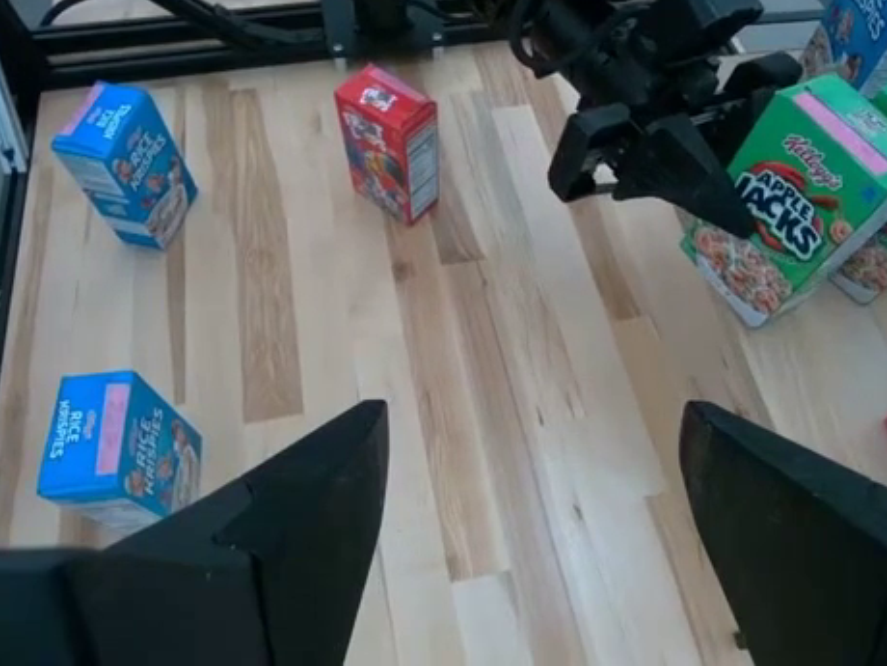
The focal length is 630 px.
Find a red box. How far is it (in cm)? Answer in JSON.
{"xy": [388, 114], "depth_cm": 48.7}
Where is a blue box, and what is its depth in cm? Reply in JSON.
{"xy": [122, 452], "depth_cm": 35.6}
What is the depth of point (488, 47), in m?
0.713
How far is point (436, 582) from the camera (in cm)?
44.1
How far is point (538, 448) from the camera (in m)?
0.491
